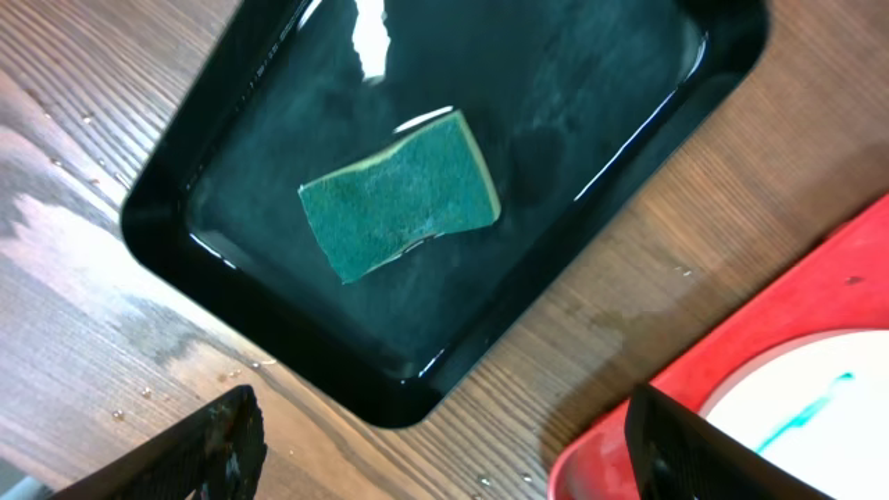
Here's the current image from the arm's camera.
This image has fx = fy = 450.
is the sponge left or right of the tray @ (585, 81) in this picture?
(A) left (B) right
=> A
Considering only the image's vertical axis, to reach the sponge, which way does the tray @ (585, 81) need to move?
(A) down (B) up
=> A
